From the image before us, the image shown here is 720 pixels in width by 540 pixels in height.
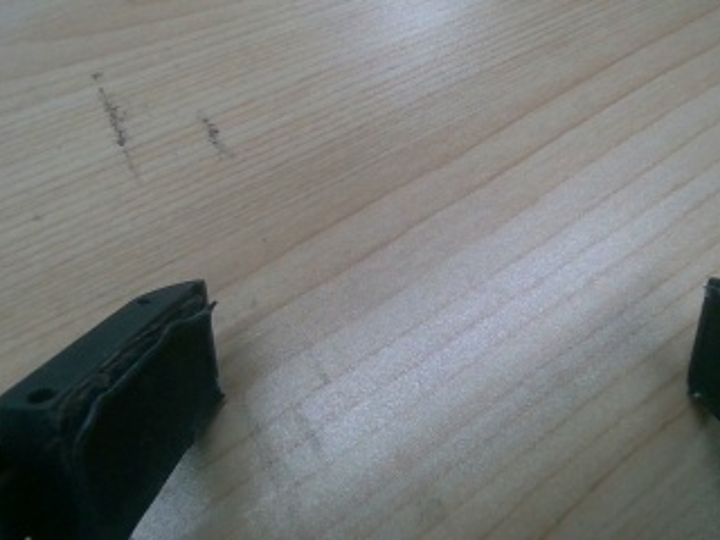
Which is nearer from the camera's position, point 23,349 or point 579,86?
point 23,349

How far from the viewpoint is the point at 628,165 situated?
114mm

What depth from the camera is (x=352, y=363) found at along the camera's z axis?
0.324 feet

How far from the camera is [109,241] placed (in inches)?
4.56

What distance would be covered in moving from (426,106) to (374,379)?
0.073 meters

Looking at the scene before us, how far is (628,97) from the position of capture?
124mm

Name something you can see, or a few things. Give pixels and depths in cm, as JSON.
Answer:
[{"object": "wooden table", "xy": [430, 169], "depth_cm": 11.8}]

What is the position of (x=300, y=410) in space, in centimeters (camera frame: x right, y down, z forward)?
(-1.1, 2.7, 9.5)

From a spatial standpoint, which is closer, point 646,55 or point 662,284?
point 662,284

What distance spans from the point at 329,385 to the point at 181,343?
0.105ft

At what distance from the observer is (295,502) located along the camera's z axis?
0.088 meters

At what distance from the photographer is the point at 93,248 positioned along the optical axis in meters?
0.115

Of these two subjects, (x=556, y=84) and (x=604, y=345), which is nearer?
(x=604, y=345)

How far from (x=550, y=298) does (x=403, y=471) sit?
4.7 centimetres

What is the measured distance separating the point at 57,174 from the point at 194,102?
38mm

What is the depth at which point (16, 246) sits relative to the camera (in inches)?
4.62

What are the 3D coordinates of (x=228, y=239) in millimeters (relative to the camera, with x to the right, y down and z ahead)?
(-30, -7, 114)

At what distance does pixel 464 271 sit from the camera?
0.106 m
